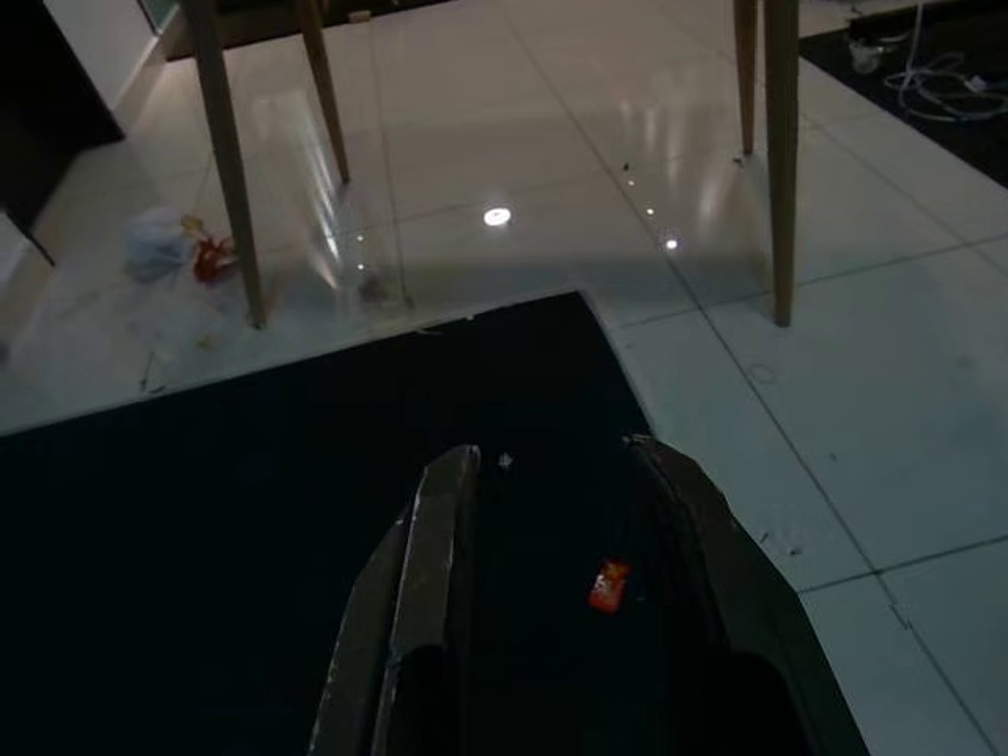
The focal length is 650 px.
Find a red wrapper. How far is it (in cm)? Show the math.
Position in the image: (608, 586)
Edge pixels: (601, 611), (618, 560)
Apparent span = sqrt((618 - 601)^2 + (611 - 560)^2) = 54 px
Actual span: about 6.9 cm
Depth = focal length * actual span / apparent span = 650 * 6.9 / 54 = 83.1 cm
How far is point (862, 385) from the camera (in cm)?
102.1
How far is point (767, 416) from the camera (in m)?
0.999
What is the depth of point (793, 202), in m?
1.003
